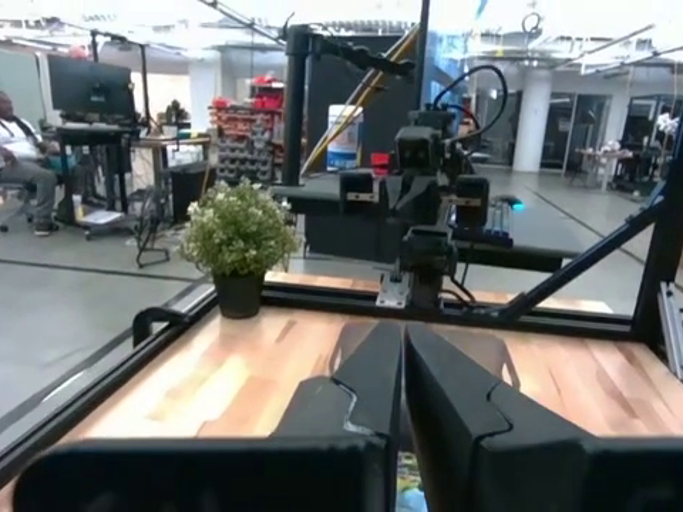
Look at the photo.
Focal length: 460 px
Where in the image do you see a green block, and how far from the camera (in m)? not found
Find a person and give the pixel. (x=7, y=135)
